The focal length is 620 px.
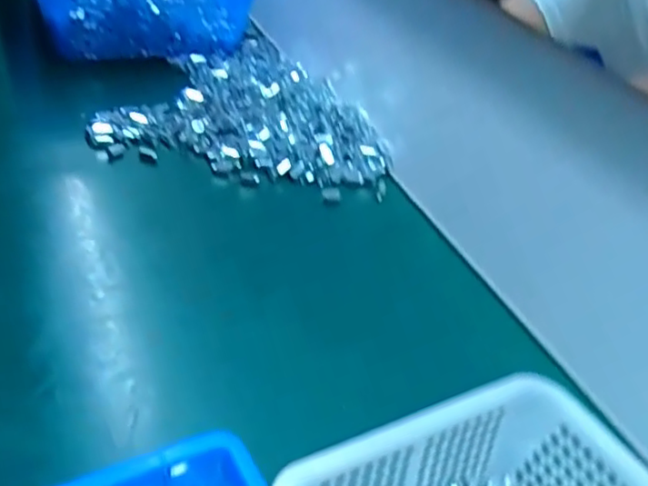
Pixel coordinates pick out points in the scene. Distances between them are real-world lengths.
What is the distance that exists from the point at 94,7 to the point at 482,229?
60.2 centimetres

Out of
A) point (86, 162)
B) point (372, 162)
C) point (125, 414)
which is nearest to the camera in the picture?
point (125, 414)

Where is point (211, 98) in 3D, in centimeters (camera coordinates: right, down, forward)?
(-15.6, -19.1, 83.8)

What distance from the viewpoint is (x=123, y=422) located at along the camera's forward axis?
430mm

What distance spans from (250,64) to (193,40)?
0.09 m

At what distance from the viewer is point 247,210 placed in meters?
0.72

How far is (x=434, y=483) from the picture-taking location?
1.383ft

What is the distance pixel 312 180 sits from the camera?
759mm

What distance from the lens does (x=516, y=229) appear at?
0.84 meters

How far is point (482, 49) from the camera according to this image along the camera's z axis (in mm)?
912

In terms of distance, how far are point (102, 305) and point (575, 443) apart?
0.39 meters

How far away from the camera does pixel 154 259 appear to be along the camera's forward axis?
0.72m

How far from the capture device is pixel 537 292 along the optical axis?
0.88 meters

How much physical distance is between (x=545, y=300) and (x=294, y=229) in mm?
369

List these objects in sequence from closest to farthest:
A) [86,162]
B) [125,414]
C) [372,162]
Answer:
[125,414], [86,162], [372,162]

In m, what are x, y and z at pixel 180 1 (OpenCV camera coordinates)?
(-0.211, -0.344, 0.905)

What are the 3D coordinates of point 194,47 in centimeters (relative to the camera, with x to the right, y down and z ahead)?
(-20.4, -29.8, 96.8)

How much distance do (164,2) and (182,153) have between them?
0.28 m

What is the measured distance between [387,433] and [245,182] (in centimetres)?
41.2

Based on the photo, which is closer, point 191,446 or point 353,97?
point 191,446

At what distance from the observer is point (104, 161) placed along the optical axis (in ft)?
2.35

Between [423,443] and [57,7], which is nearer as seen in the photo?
[423,443]
